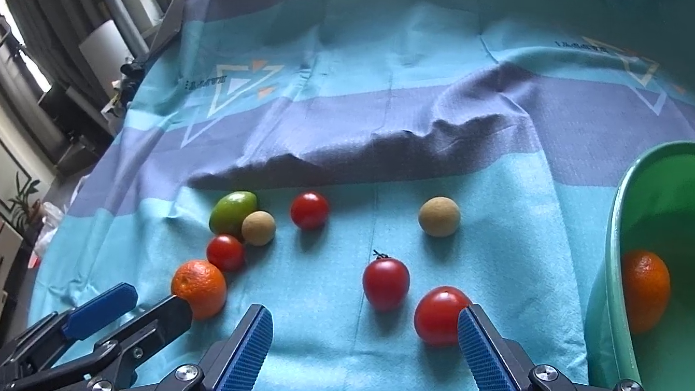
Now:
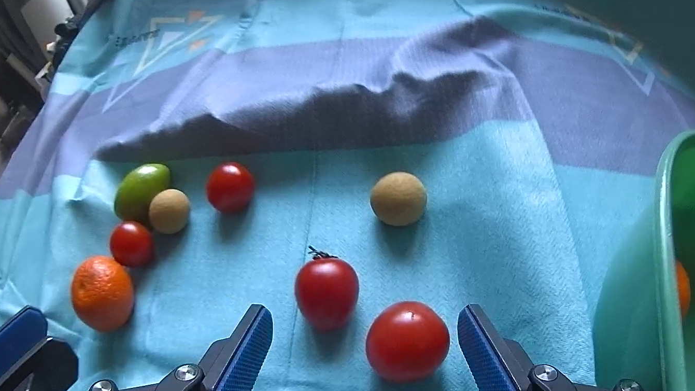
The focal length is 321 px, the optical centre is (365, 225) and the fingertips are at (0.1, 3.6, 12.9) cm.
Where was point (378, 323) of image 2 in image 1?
[422, 303]
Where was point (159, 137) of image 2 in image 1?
[246, 170]
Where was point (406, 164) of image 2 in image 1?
[445, 190]
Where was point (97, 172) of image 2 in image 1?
[188, 196]
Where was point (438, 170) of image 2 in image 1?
[469, 195]
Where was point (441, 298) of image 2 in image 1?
[471, 289]
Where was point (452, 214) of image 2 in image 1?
[480, 227]
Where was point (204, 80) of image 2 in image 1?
[278, 125]
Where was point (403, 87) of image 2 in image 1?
[441, 132]
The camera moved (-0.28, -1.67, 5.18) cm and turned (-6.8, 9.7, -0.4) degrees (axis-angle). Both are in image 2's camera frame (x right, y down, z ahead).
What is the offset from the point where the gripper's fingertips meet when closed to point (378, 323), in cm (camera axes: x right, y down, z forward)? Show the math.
In image 1: (422, 303)
Lens distortion: small
With the camera's turn undone = (422, 303) rotated by (6.8, -9.7, 0.4) degrees = (366, 263)
Parallax in y = 263 - 323 = -60 px
Pixels from centre = 263 - 225 = 38 px
Depth = (focal length * move down - pixels from centre * move ahead) / parallax = (321 * (-1.67) - 38 * 5.18) / (-60) = (-536.07 - 196.84) / (-60) = -732.91 / (-60) = 12.2 cm
Right of the camera ~ 0.5 cm
Down from the camera ~ 3.9 cm
From the fingertips = (right, down, depth) - fingertips = (0.5, 3.9, 12.2) - (0.1, 3.6, 12.9) = (0.4, 0.3, -0.7) cm
Between the fingers? yes
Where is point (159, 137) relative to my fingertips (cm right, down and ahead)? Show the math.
In image 1: (246, 170)
Lens distortion: too large to triangulate
Depth by eye ~ 17.6 cm
Right of the camera ~ -13.8 cm
Down from the camera ~ -5.9 cm
From the fingertips = (right, down, depth) - fingertips = (-13.8, -5.9, 17.6) - (0.1, 3.6, 12.9) = (-13.9, -9.5, 4.7) cm
Between the fingers? no
